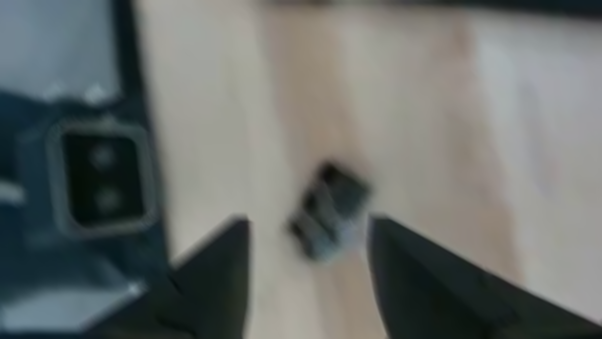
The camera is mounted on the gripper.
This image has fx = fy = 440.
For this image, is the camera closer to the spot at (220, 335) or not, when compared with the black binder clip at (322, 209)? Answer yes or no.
Yes.
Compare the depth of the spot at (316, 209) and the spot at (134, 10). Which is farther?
The spot at (134, 10).
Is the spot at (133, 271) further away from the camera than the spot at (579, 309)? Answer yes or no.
Yes.
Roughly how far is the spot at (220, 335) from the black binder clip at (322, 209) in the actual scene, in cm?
8.9 cm.
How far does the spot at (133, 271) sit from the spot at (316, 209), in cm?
9.9 cm.
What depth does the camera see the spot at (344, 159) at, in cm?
16.4 cm.
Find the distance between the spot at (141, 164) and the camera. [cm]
18.6 cm.
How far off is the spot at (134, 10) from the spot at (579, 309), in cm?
21.6 cm.
